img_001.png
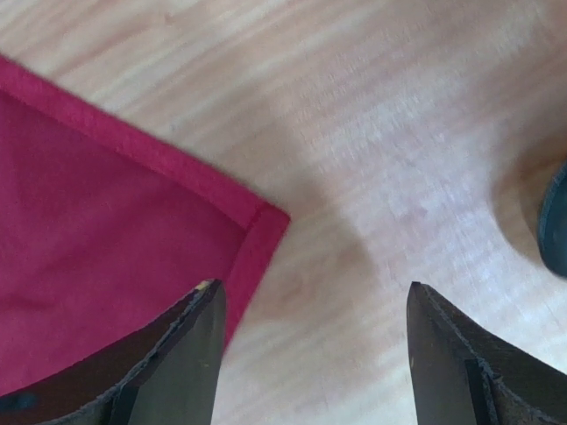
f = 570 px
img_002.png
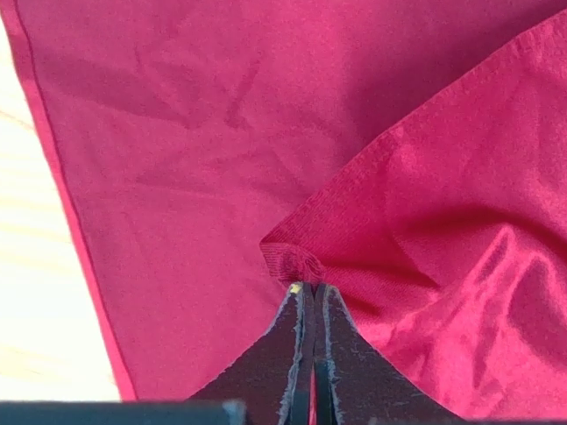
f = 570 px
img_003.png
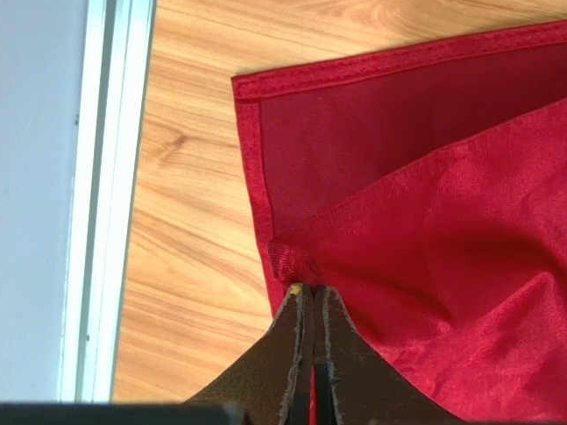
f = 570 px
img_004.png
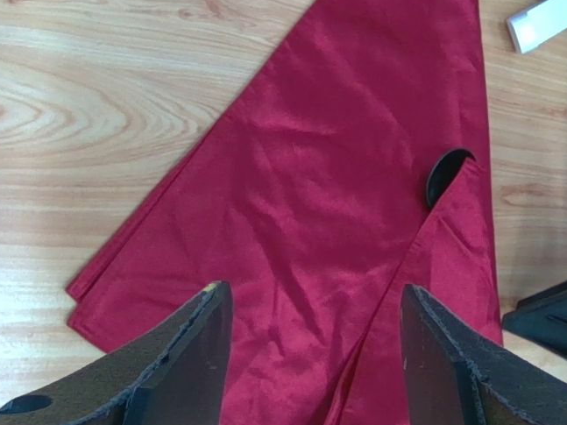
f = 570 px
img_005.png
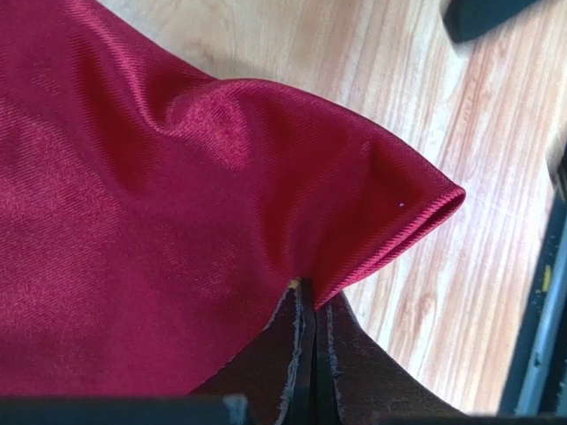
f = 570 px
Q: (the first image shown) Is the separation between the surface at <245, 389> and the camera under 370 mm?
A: yes
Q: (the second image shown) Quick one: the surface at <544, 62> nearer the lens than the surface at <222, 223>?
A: yes
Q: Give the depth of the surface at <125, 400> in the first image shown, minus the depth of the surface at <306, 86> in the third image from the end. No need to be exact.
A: -142 mm
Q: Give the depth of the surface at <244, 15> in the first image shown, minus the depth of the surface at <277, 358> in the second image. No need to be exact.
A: 73 mm
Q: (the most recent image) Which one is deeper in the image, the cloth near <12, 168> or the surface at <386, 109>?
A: the surface at <386, 109>
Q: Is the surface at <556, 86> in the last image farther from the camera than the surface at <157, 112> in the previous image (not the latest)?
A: no
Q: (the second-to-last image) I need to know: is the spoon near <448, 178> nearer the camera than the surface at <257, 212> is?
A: no
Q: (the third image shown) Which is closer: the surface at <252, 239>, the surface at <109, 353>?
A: the surface at <252, 239>
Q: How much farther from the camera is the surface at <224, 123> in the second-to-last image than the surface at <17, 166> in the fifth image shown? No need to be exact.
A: 236 mm
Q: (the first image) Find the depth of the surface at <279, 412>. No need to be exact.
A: approx. 183 mm
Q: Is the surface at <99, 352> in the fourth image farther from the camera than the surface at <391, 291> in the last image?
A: yes
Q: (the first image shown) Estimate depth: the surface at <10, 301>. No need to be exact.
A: approx. 179 mm
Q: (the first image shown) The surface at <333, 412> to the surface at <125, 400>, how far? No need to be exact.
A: approx. 120 mm
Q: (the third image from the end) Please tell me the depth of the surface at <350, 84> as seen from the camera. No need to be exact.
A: approx. 214 mm
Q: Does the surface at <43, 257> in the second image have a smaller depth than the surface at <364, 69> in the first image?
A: no
